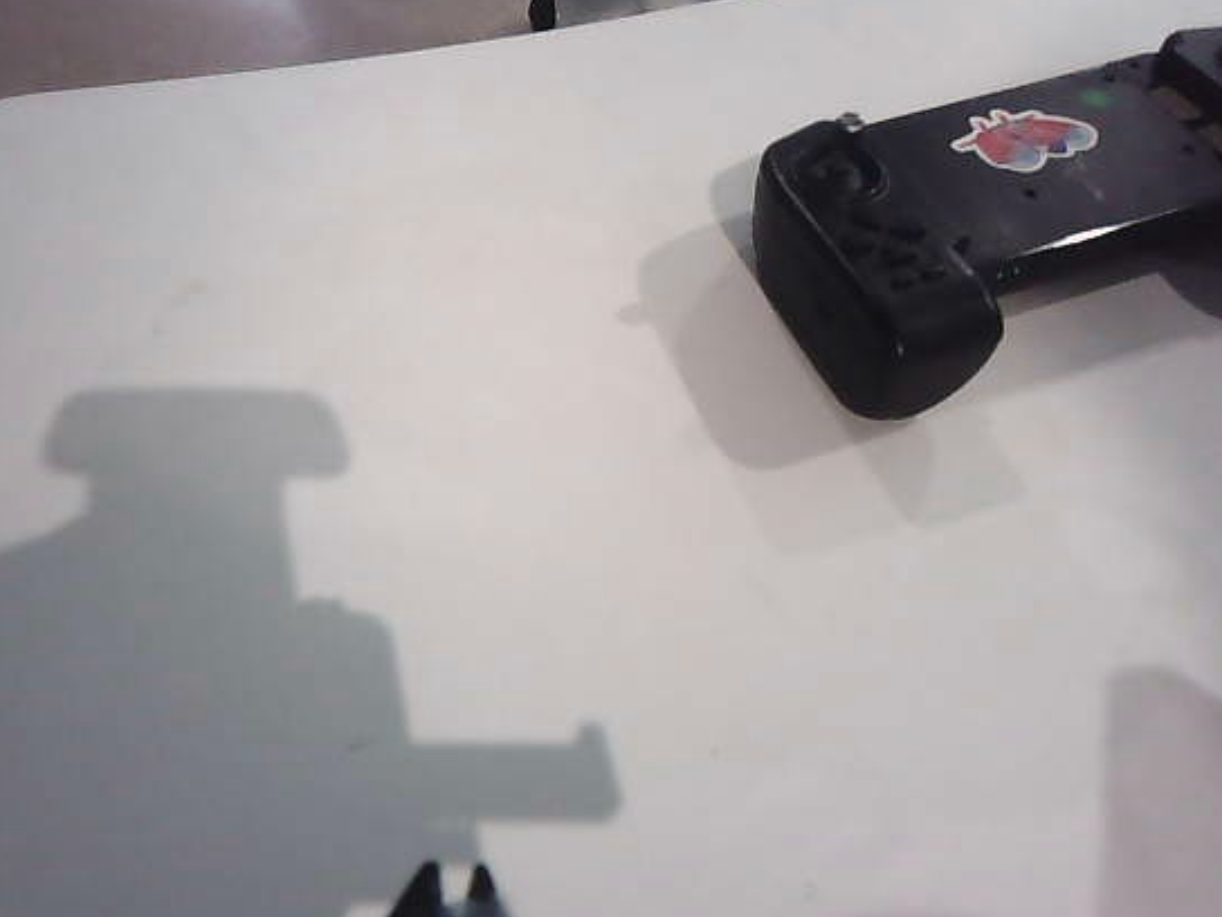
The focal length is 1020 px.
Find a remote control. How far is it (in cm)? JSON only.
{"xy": [980, 210], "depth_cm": 33.8}
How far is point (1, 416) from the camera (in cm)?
33.6
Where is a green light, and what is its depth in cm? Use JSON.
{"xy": [1092, 100], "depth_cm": 37.1}
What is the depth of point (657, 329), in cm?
35.3
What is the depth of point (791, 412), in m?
0.330
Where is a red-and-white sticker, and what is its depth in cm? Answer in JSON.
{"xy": [1023, 135], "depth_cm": 36.0}
